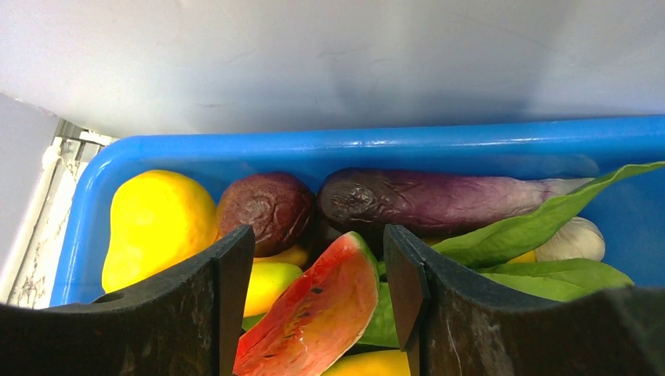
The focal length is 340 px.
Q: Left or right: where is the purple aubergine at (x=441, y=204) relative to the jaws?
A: Right
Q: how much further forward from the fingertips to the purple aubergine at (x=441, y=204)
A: 34 mm
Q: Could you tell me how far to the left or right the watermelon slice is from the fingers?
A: Left: 5 mm
